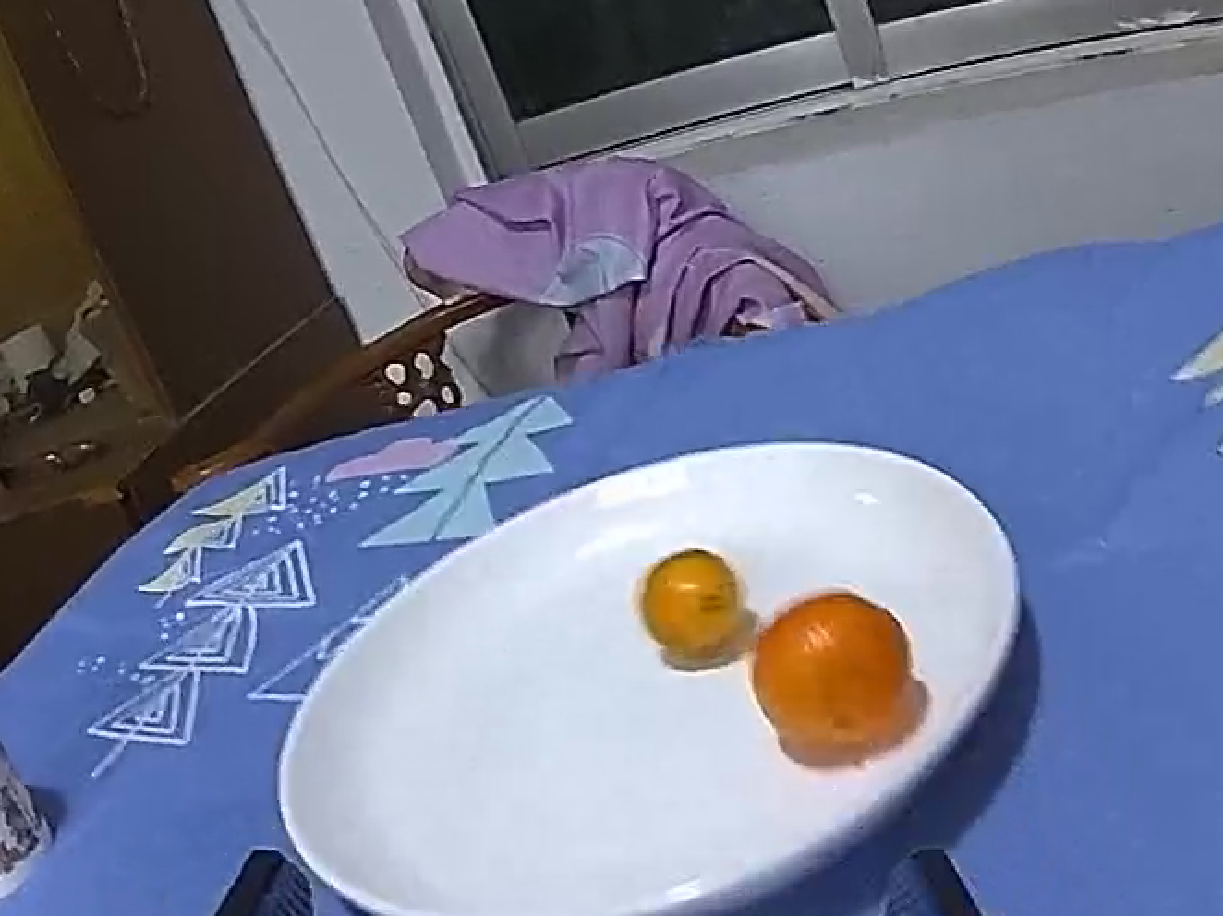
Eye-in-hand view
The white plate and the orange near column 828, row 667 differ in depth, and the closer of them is the orange.
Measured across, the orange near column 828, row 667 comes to 4.7 centimetres.
